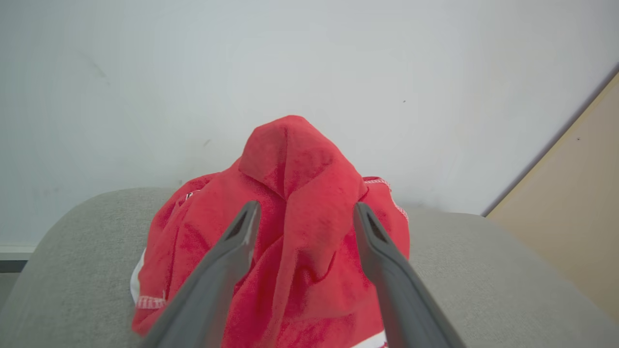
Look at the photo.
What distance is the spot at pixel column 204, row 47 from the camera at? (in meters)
0.315 meters
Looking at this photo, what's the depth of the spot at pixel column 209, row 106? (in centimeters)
36.3 centimeters
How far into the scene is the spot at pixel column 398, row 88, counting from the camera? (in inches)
17.7 inches
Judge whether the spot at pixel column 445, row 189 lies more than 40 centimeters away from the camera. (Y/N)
Y
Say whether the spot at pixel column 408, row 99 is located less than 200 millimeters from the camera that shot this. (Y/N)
N
